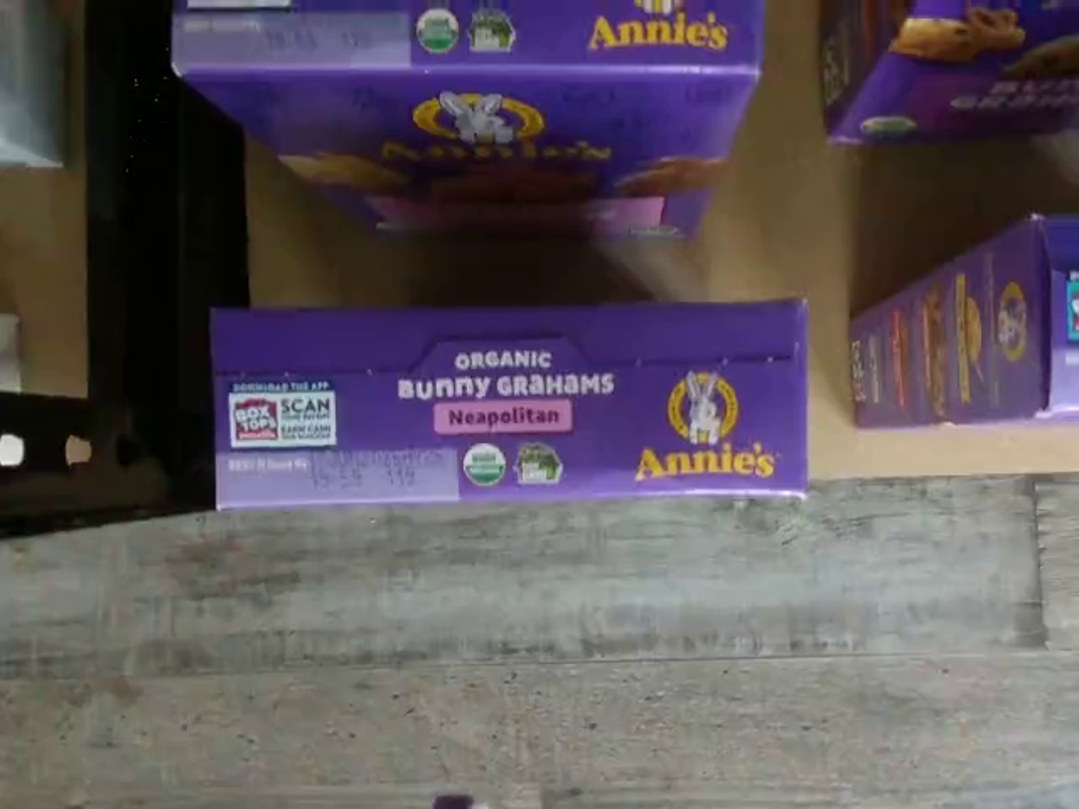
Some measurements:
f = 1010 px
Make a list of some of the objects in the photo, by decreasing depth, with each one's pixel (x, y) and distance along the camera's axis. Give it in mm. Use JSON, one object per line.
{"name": "black metal rack", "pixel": [166, 191], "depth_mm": 402}
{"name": "purple cracker box", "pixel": [892, 69], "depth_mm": 338}
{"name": "purple cracker box", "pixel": [511, 117], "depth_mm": 260}
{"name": "purple cracker box", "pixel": [992, 334], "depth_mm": 257}
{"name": "purple cracker box", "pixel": [324, 407], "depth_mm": 233}

